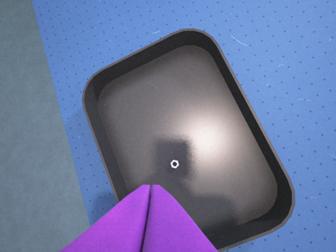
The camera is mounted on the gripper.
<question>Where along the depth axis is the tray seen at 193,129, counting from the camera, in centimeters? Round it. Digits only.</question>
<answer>24</answer>
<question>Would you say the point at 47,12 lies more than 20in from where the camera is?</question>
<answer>No.</answer>
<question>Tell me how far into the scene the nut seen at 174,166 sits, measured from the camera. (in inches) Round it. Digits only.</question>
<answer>9</answer>
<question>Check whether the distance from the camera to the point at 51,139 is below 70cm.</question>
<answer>No.</answer>
